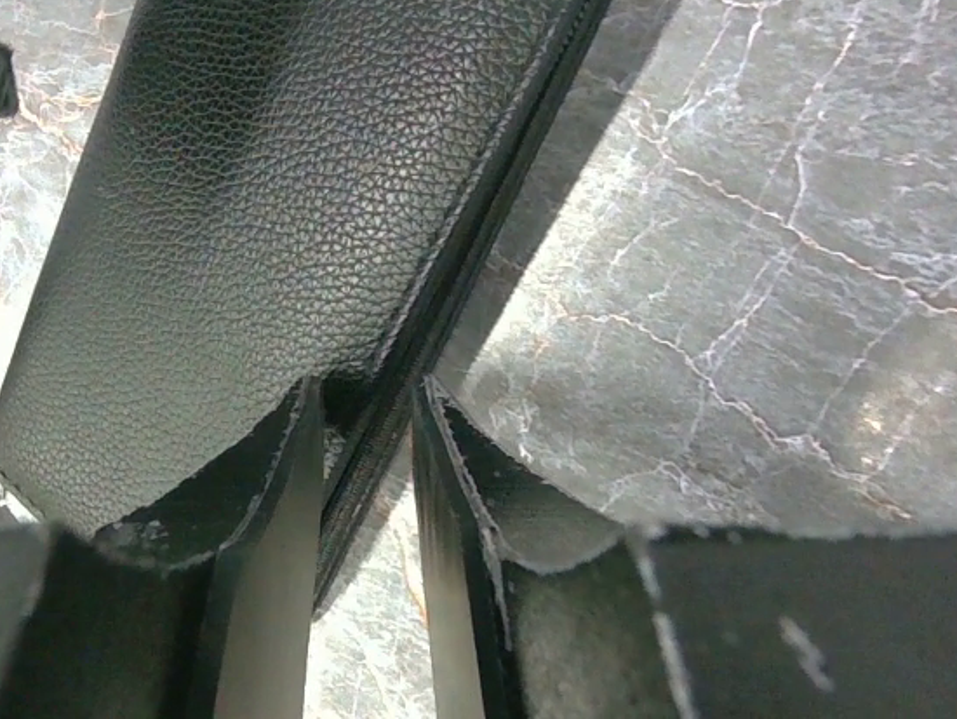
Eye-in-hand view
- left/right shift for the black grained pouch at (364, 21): Left: 0.001 meters.
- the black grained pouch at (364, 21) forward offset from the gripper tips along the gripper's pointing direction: 0.062 meters.
